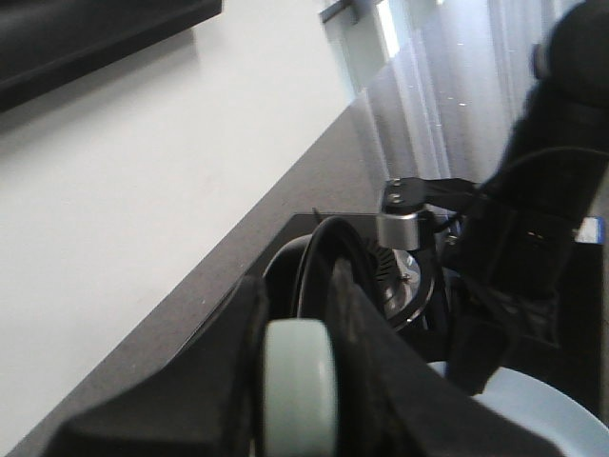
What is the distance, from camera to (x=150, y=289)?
622 millimetres

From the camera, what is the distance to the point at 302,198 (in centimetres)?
79.4

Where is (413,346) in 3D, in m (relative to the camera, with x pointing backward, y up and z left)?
(-0.442, -0.131, -0.102)

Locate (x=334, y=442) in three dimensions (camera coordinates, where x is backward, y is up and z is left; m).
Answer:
(-0.082, -0.041, -0.005)

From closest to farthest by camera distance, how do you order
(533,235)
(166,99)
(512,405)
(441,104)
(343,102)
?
(533,235) → (512,405) → (166,99) → (441,104) → (343,102)

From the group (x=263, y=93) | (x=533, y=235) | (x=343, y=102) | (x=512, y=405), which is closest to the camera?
(x=533, y=235)

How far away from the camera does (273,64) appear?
0.846 m

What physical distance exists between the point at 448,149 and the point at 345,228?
62.8 centimetres

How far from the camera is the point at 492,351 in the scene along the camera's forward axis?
307 millimetres

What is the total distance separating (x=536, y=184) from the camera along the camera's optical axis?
0.877ft

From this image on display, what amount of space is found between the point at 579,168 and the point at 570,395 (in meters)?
0.198

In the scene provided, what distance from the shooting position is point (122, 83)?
1.893 ft

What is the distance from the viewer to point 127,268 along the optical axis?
1.935 feet

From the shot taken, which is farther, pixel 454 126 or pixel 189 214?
pixel 454 126

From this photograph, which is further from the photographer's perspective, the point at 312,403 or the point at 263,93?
the point at 263,93

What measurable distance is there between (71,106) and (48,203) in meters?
0.111

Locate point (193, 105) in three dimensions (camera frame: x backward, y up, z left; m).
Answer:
(-0.679, 0.148, 0.162)

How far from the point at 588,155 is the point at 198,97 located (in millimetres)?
549

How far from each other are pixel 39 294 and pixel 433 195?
0.428 meters

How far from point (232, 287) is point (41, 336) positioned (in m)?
0.224

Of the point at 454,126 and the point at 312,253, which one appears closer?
the point at 312,253

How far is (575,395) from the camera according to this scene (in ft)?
1.166

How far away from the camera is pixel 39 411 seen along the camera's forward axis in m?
0.500
